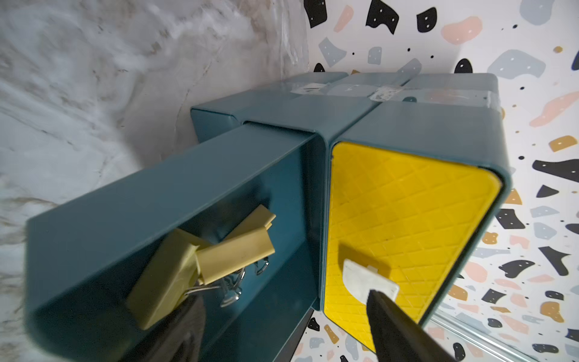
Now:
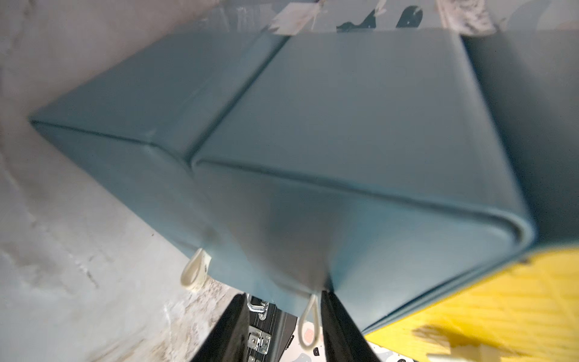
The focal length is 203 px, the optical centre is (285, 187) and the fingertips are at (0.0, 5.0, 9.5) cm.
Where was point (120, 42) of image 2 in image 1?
[228, 88]
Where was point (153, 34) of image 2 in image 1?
[244, 88]
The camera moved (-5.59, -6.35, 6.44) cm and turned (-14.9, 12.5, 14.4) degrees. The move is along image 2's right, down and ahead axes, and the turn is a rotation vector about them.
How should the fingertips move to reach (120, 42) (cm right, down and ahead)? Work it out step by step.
Match in image 1: (228, 88)
Lens distortion: small, but non-square pixels can throw off triangulation
Depth by eye: about 9.7 cm
Right of the camera: about -7.9 cm
Down from the camera: about -6.6 cm
From the fingertips = (right, down, depth) - fingertips = (-7.9, -6.6, 9.7) - (0.0, 5.0, 9.5) = (-7.9, -11.6, 0.2) cm
Would the fingertips close on that exact spot? no
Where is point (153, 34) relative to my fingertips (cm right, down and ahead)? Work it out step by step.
Match in image 1: (244, 88)
Lens distortion: small, but non-square pixels can throw off triangulation
Depth by eye: about 11.1 cm
Right of the camera: about -7.2 cm
Down from the camera: about -7.9 cm
From the fingertips = (right, down, depth) - fingertips = (-7.2, -7.9, 11.1) - (0.0, 5.0, 9.5) = (-7.2, -12.9, 1.6) cm
Would the fingertips close on that exact spot? no
